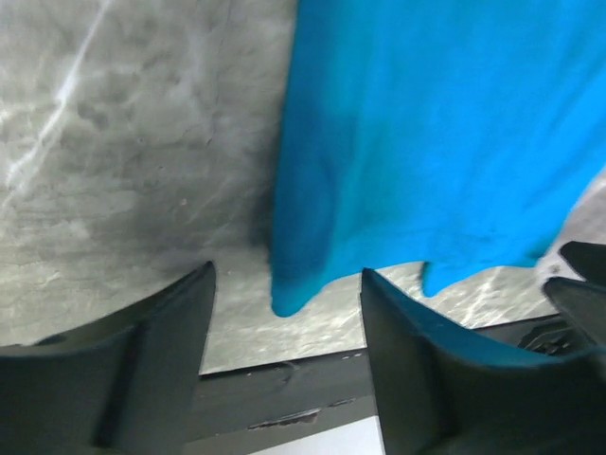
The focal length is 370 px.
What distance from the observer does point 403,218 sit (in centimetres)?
17.9

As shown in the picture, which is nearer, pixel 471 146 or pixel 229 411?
pixel 471 146

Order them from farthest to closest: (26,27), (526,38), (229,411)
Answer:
(229,411) → (526,38) → (26,27)

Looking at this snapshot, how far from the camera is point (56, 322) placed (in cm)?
14.3

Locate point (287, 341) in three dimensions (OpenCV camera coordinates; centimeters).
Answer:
(-0.8, 6.6, 22.0)

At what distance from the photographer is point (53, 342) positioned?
7.4 cm

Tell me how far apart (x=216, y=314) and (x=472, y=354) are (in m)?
0.13

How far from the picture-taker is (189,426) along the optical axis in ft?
0.76

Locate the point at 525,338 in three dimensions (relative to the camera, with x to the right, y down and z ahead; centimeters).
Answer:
(24.9, 12.1, 40.8)

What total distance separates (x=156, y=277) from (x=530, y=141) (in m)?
0.18

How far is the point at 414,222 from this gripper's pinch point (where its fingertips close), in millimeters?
74

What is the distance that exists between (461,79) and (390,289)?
0.286 ft

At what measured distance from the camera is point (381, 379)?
112 millimetres

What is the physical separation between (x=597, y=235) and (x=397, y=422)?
30.5cm

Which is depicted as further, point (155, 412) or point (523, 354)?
point (155, 412)

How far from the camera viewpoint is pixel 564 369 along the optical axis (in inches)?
1.52

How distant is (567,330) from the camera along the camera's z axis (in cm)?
43.2

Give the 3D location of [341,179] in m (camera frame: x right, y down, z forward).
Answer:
(0.016, -0.020, 0.147)

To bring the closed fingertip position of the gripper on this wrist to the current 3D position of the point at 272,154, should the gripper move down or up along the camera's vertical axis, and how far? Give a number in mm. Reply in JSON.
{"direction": "up", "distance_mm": 44}

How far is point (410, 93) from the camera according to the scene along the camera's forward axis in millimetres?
137

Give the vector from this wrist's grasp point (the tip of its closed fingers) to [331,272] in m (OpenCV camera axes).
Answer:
(0.020, 0.003, 0.028)

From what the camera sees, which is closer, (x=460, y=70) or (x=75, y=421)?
(x=75, y=421)

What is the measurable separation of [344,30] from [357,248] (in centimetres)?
9.8

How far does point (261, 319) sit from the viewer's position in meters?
0.19

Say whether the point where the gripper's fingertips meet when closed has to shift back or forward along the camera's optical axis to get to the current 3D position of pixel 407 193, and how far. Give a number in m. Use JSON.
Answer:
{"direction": "forward", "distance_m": 0.021}

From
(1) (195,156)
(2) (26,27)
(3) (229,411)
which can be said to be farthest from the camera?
(3) (229,411)

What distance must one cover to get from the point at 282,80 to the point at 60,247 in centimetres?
9.2
